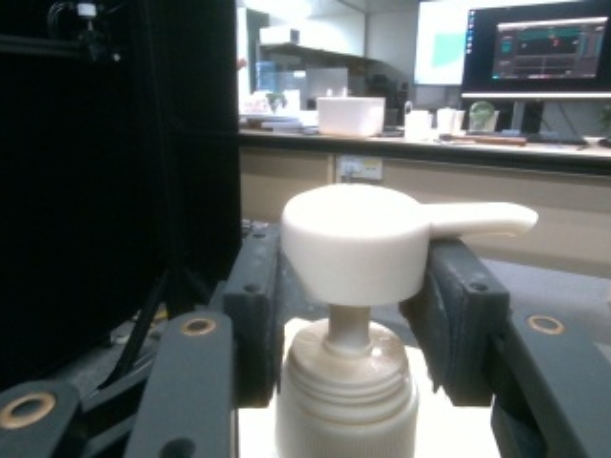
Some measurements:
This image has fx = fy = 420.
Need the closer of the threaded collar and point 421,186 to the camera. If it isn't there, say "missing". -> The threaded collar.
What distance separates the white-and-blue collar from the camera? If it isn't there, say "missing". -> missing
